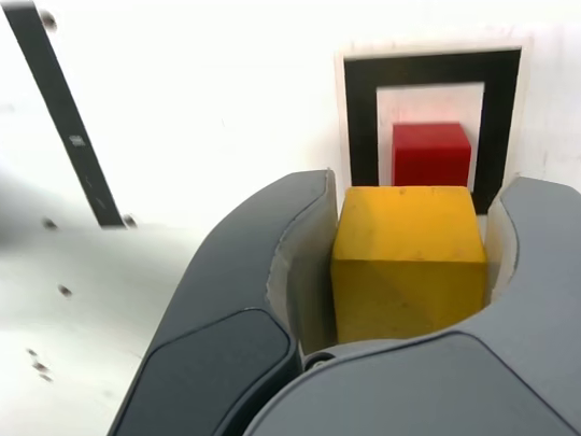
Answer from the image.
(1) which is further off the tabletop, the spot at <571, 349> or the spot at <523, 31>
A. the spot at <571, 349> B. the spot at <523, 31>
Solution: A
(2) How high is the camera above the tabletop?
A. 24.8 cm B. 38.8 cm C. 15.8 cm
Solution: A
